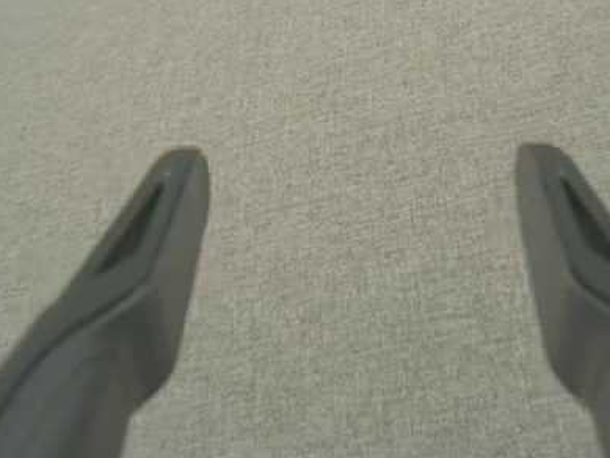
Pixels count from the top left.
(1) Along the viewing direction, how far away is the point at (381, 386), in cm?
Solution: 21.7 centimeters
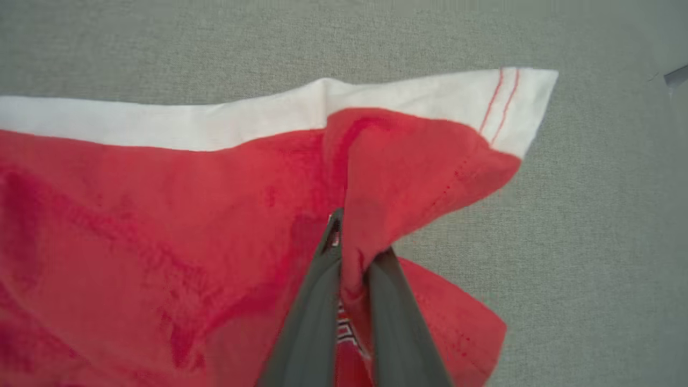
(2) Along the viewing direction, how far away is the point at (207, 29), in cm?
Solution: 18.2 centimeters
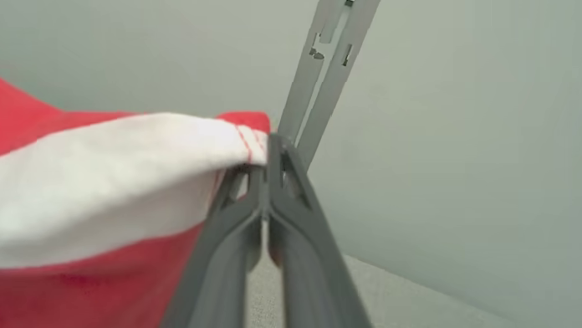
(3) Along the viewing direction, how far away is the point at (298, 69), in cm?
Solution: 64.7 centimeters
